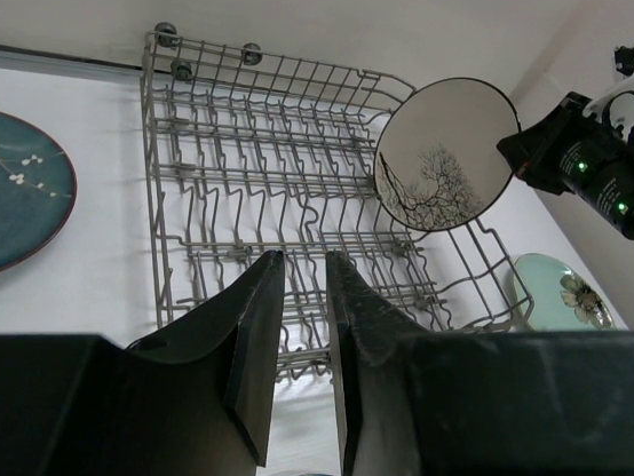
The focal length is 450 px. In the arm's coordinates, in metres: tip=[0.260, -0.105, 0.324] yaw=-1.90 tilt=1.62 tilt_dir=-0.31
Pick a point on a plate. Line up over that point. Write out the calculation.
Plate: at (13, 176)
Spot straight below the gripper: (165, 469)
Error right in the image ≈ -0.212 m
Error up in the image ≈ 0.244 m
Image right, in the arm's axes = (cos(yaw), sin(yaw)) = (cos(-1.90), sin(-1.90)) = (-0.323, -0.946)
Image up, in the arm's axes = (-sin(yaw), cos(yaw)) = (0.946, -0.323)
Move = error right × image right + error up × image up = -0.212 × (-0.323, -0.946) + 0.244 × (0.946, -0.323) = (0.299, 0.122) m
Target = tip + move = (0.260, -0.105) + (0.299, 0.122) = (0.559, 0.017) m
Distance to move = √(0.299² + 0.122²) = 0.323 m
Lined up to begin with (within 0.02 m)? 0.323 ≥ 0.02, so no
